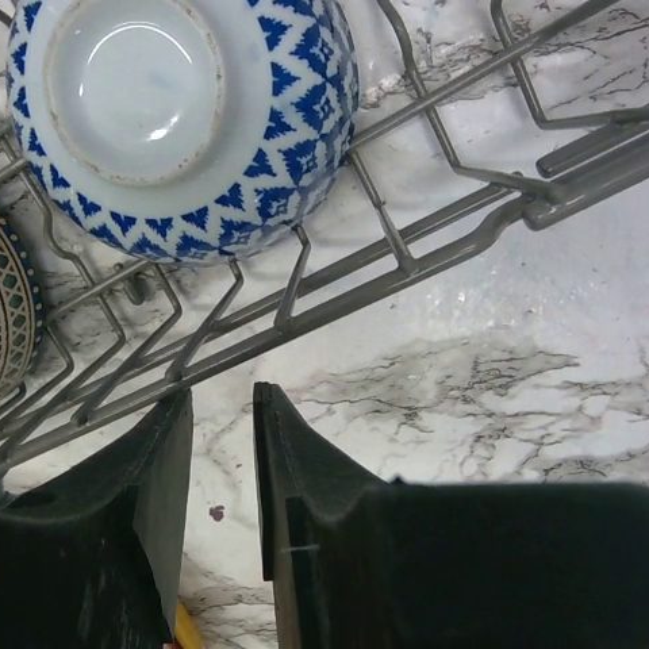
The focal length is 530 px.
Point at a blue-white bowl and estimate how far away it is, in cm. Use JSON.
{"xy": [183, 125], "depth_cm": 13.5}
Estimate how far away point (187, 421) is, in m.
0.137
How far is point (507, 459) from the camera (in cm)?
22.5
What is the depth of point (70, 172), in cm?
15.2
